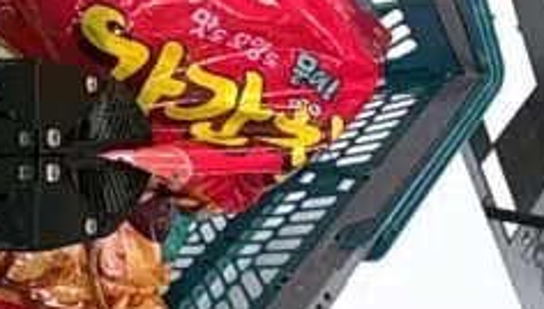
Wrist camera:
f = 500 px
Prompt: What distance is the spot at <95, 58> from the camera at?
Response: Maybe 0.206 meters.

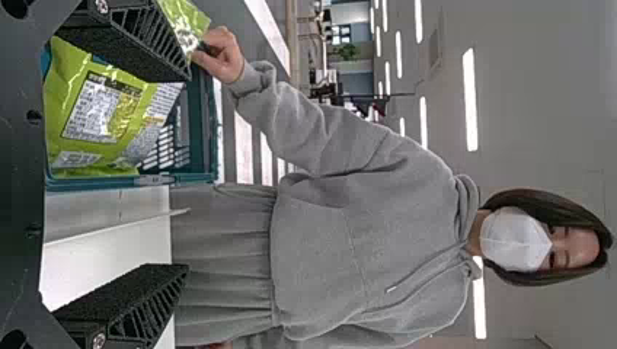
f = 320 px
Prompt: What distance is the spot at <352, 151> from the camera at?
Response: Maybe 0.675 meters.

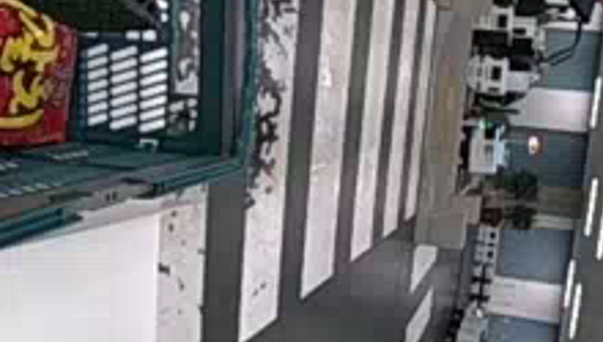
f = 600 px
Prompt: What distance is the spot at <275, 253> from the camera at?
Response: Maybe 2.933 meters.

